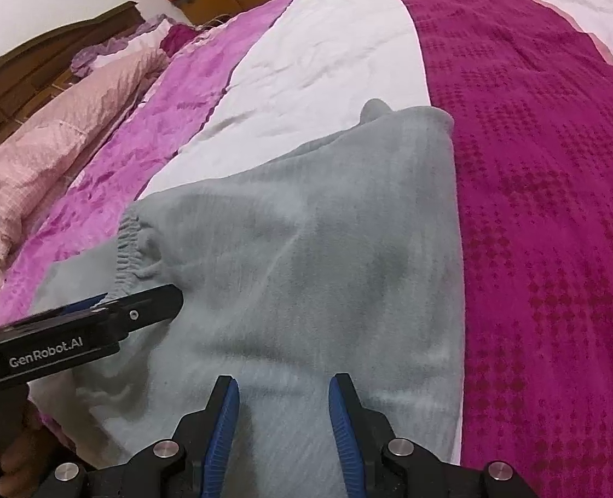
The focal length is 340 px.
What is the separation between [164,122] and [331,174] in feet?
1.54

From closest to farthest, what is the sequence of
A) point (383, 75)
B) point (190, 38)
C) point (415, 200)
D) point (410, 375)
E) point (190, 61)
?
point (410, 375) → point (415, 200) → point (383, 75) → point (190, 61) → point (190, 38)

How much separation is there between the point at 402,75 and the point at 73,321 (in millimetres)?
269

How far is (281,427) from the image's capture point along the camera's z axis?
0.361 ft

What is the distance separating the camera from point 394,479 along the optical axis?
6.4 cm

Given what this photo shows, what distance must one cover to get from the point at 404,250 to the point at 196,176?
214 mm

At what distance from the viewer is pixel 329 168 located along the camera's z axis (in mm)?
157

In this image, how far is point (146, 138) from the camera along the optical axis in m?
0.50

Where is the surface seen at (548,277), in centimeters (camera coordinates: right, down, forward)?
(9.2, 0.7, 10.3)

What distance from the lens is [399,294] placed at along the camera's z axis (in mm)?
116

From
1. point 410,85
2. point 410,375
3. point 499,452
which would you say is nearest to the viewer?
point 499,452

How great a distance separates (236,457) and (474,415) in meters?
0.09

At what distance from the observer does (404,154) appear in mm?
135

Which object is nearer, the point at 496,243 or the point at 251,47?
the point at 496,243

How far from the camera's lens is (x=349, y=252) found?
0.413 feet

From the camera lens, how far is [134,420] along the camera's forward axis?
135 mm

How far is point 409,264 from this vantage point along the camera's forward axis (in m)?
0.12

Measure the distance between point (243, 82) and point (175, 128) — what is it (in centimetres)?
12.1

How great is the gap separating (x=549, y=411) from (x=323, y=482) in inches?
3.18

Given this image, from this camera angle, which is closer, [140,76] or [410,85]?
[410,85]

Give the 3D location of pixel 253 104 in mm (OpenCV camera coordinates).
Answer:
(-55, -160, 343)

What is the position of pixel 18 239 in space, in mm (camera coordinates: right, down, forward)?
(-587, -46, 504)

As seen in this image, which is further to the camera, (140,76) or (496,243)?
(140,76)
